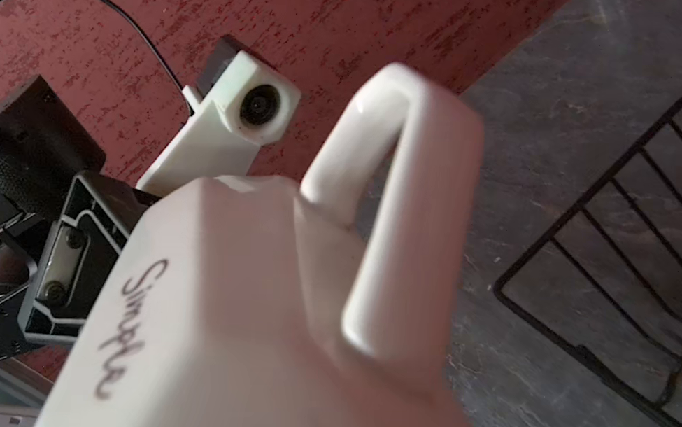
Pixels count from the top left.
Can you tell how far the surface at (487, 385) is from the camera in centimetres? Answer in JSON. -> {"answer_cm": 42.3}
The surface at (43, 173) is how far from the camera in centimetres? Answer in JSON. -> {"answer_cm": 22.9}
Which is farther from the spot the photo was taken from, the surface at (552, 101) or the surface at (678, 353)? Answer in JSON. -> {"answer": "surface at (552, 101)"}
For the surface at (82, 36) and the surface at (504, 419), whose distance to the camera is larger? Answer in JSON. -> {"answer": "surface at (82, 36)"}
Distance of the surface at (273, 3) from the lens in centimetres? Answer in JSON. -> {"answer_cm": 59.2}
